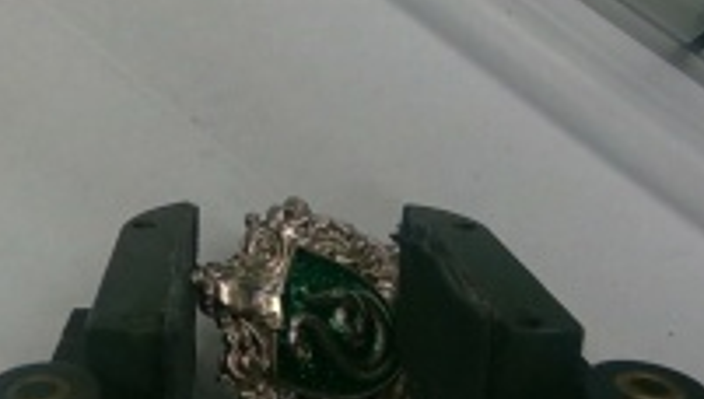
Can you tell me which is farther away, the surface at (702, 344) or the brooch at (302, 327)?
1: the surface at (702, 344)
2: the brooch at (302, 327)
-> 1
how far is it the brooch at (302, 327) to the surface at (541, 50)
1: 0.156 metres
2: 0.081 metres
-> 2
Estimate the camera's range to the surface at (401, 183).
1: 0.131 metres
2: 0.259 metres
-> 1
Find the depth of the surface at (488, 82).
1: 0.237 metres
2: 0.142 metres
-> 2
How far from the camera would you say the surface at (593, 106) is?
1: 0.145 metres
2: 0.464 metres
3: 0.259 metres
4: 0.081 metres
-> 1
